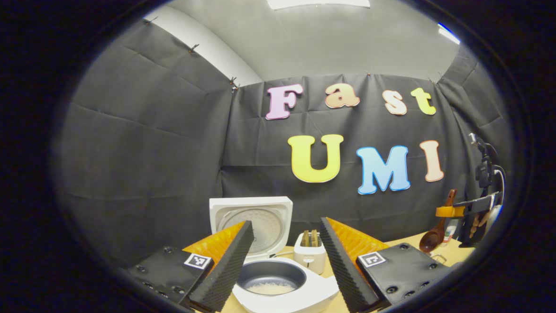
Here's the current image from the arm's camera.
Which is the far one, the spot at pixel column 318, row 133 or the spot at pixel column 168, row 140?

spot at pixel column 318, row 133

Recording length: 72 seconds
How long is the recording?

The recording is 72 seconds long.

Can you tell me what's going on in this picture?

A gripper with black and orange fingers is in front of a white rice cooker with its lid up, with colorful letters spelling "Fast UMI" on a black curtain behind it.

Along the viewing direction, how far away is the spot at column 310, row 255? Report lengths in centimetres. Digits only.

45.8

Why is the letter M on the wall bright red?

It's blue, not red.

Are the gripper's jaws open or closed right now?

Open.

